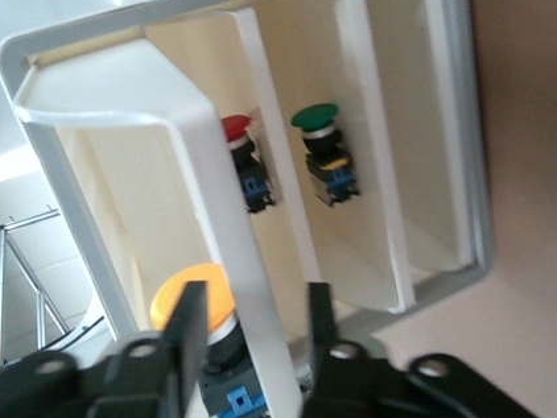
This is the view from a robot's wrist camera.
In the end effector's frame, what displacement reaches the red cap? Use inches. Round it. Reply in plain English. 1 inch left, 2 inches up and 10 inches forward in the gripper frame.
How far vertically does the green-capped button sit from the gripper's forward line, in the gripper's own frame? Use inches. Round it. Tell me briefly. Target offset 2 inches up.
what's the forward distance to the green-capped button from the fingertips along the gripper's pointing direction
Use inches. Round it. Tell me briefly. Roughly 10 inches.
